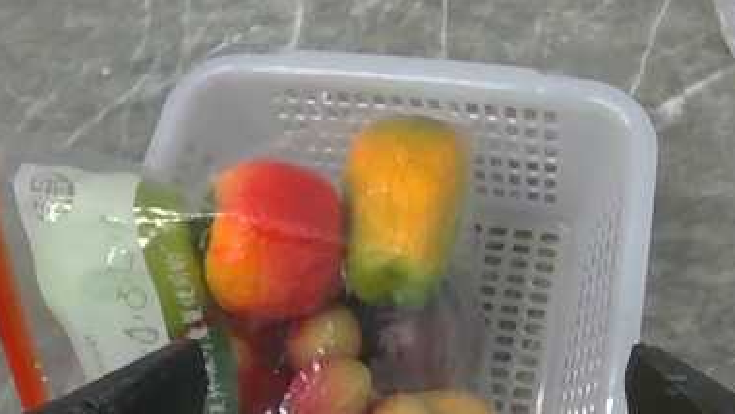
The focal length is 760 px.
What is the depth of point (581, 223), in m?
0.444
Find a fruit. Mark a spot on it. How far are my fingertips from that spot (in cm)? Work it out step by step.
Where the fingertips would meet: at (410, 365), depth: about 14.9 cm
Fruit: at (409, 163), depth: about 35.4 cm
Forward = object depth - fingertip depth = 35.4 - 14.9 = 20.5 cm
Right of the fingertips: about -0.8 cm
Down from the fingertips: about -6.8 cm
Straight-line distance = sqrt(forward^2 + right^2 + down^2) = sqrt(20.5^2 + (-0.8)^2 + (-6.8)^2) = 21.6 cm
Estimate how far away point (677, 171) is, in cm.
46.3
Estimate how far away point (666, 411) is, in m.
0.125
